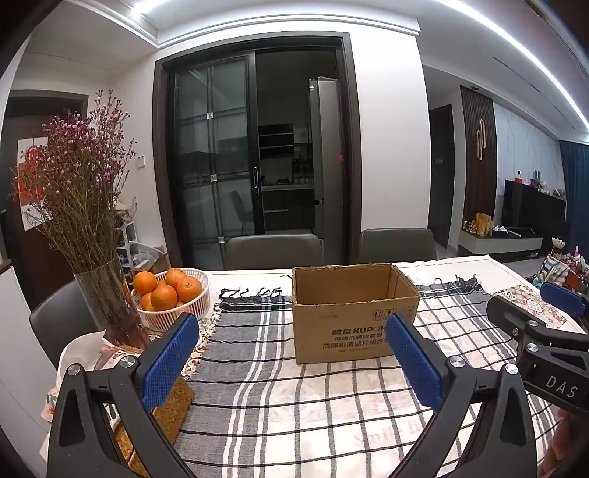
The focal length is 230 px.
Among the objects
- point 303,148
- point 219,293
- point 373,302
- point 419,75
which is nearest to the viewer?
point 373,302

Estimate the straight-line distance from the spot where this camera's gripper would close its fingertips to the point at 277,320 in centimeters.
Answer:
45.4

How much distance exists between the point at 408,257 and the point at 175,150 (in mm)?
1792

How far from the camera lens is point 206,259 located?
74.13 inches

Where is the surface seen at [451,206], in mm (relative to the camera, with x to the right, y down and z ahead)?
(2260, -617, 2584)

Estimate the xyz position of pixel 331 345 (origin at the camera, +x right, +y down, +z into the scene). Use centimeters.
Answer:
(7.4, 17.8, 39.2)

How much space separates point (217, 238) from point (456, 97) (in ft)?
11.144

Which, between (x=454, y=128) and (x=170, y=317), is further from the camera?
(x=454, y=128)

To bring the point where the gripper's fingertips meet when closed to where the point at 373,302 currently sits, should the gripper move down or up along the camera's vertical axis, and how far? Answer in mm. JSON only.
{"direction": "down", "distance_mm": 54}

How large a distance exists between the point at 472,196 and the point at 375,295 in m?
2.854

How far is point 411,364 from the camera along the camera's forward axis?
79 millimetres

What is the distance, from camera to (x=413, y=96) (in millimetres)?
1246

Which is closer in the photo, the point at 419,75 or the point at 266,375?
the point at 266,375

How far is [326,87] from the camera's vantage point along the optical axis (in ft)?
4.806

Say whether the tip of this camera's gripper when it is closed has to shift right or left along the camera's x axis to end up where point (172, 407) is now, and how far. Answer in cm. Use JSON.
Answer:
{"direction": "left", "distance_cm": 18.9}

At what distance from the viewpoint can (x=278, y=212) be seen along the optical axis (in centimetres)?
357.6

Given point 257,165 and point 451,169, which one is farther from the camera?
point 451,169

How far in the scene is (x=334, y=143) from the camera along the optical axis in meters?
1.634

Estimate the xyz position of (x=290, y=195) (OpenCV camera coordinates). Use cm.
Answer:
(-2.1, -85.8, 351.0)

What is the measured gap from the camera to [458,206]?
2397 millimetres

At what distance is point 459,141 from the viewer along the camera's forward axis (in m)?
2.103

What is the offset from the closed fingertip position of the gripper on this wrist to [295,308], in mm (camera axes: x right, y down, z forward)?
(6, 61, 233)

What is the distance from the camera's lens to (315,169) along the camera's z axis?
1.737m

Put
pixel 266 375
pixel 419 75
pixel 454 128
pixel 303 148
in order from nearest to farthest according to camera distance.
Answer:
pixel 266 375
pixel 419 75
pixel 454 128
pixel 303 148

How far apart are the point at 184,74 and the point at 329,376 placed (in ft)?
7.081

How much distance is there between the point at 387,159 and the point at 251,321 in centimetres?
146.4

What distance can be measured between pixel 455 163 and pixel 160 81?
3487 millimetres
